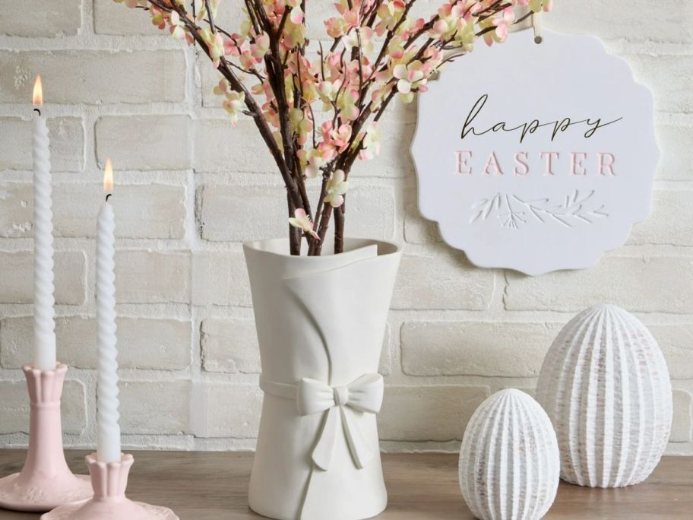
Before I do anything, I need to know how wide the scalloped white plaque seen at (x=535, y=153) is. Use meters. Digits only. 0.24
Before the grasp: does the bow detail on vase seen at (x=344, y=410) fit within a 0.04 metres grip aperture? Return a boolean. False
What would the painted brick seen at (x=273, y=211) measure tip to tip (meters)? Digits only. 0.20
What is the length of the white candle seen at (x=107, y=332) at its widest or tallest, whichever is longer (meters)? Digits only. 0.25
